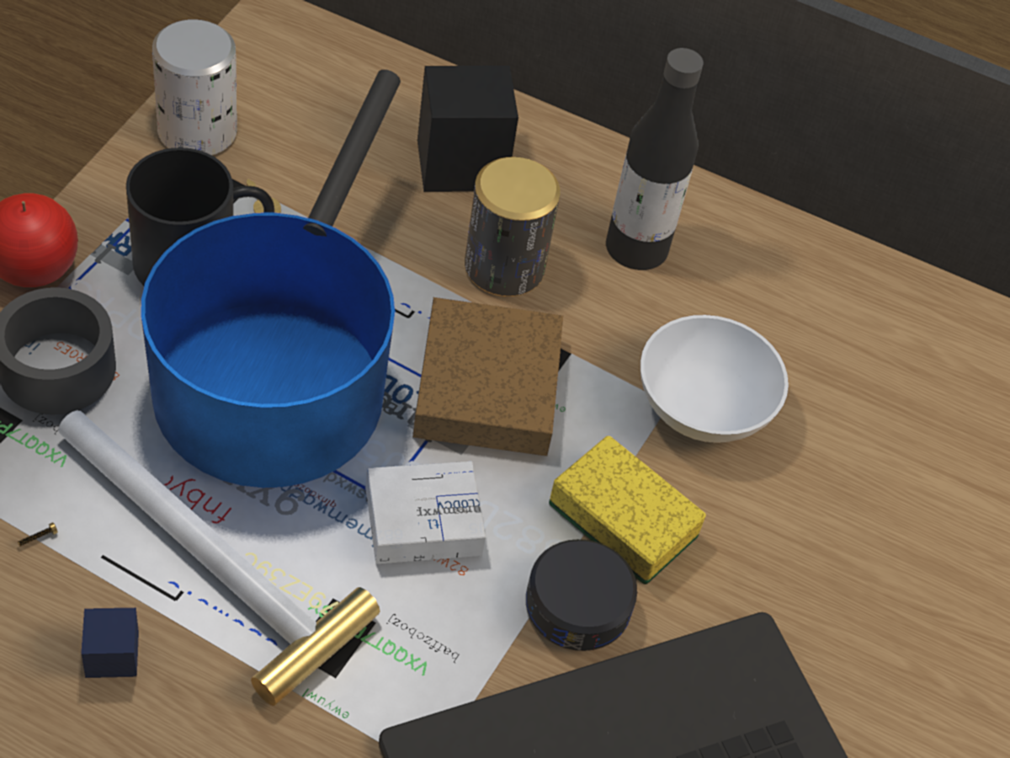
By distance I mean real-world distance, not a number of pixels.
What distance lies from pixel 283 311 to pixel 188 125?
0.683 ft

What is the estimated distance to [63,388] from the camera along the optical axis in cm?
140.0

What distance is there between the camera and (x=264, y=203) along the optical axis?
150.0 centimetres

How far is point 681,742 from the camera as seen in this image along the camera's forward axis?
129.5cm

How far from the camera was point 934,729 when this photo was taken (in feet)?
4.395

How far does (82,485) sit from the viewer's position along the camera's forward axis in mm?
1386

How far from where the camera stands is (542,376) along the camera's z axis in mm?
1463

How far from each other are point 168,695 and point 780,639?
474 millimetres

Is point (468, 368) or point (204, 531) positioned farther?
point (468, 368)

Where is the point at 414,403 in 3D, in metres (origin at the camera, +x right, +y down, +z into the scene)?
(-0.077, 0.020, 1.473)

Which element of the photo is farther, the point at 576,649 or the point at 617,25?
the point at 617,25

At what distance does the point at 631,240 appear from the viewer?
156.6 cm

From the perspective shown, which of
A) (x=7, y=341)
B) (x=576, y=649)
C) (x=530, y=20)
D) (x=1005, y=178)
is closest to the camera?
(x=576, y=649)

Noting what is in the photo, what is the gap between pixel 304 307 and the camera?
59.67 inches

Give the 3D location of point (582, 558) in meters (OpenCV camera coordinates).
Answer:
(0.060, 0.141, 1.356)

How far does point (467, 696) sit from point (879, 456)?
1.424 feet

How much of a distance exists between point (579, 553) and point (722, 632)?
0.420 ft

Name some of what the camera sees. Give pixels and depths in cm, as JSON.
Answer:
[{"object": "bottle", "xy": [656, 169], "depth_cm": 149.1}, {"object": "can", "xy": [195, 86], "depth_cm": 154.1}]
